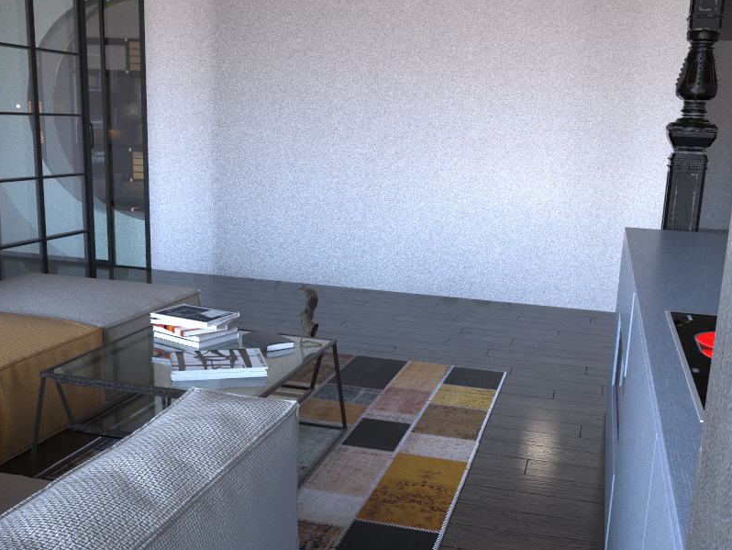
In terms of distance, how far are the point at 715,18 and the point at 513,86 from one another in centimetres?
221

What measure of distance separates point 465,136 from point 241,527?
4.61 meters

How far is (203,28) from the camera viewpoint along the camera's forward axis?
6.15 meters

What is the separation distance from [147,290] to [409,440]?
1626mm

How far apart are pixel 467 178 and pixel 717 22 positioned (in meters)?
2.50

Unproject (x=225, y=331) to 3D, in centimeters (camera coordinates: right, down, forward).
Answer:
(-53, 22, 309)

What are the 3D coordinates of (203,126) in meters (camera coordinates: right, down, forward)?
(-1.23, -1.12, 6.29)

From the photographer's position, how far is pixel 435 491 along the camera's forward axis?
9.09 ft

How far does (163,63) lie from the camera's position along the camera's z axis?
629 centimetres

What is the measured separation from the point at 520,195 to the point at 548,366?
5.74 feet

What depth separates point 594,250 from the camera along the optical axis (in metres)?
5.62

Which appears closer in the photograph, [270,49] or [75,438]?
[75,438]

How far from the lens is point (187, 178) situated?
640 cm

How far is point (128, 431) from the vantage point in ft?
9.00

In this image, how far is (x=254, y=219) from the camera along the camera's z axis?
6300mm

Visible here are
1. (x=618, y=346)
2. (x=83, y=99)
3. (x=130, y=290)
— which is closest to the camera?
(x=618, y=346)

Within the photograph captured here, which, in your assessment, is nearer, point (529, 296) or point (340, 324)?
point (340, 324)

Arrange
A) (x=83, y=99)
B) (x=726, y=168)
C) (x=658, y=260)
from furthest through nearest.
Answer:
(x=726, y=168)
(x=83, y=99)
(x=658, y=260)

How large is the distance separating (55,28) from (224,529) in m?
4.47

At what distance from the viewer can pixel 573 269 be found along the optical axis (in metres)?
5.68

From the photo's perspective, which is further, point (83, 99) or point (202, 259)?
point (202, 259)

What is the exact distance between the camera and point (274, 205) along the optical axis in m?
6.23

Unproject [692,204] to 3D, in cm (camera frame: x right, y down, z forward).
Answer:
(145, -31, 358)
